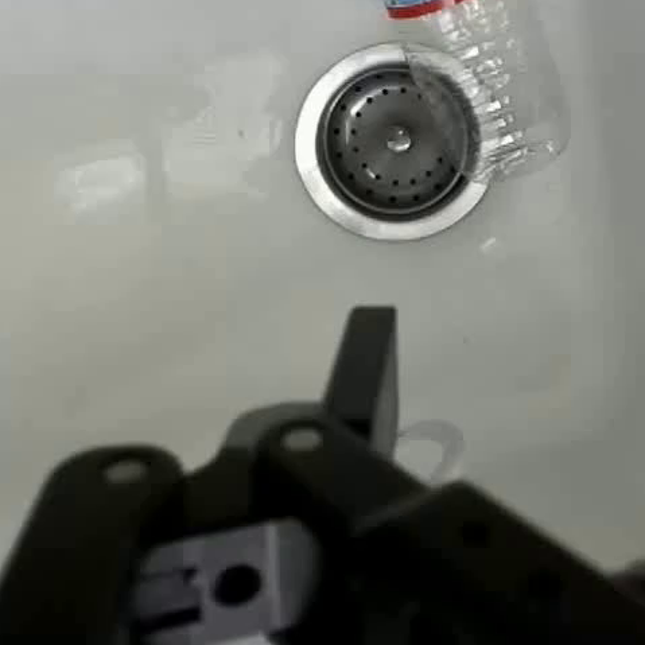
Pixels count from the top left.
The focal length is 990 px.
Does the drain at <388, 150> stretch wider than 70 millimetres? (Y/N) Y
